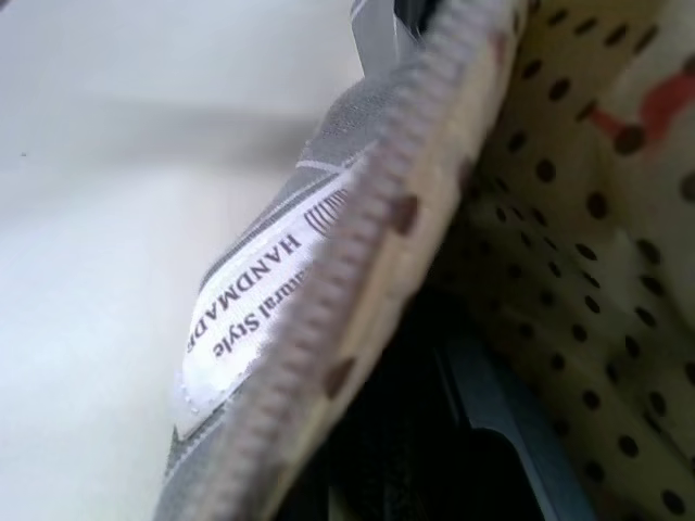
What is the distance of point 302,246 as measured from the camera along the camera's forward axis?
66 millimetres

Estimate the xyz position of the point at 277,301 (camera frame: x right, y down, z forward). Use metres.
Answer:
(-0.010, 0.006, 0.064)

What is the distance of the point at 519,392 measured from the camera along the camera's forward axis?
0.201 feet

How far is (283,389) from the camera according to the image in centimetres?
5.6

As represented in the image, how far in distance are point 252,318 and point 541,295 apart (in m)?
0.05

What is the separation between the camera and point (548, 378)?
72 millimetres

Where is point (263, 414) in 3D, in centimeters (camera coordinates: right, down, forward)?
(-1.0, 2.0, 5.5)

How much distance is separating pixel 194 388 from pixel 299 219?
3.0 cm

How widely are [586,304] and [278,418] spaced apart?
0.05m

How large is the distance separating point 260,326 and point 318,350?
0.039 ft

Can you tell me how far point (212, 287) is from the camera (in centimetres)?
6.9

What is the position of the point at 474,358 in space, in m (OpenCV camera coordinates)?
(0.020, 0.015, 0.064)

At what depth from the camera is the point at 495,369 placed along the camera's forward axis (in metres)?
0.06

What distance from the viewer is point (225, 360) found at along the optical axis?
2.46 inches

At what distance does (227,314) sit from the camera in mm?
65

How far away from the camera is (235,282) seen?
0.07 m
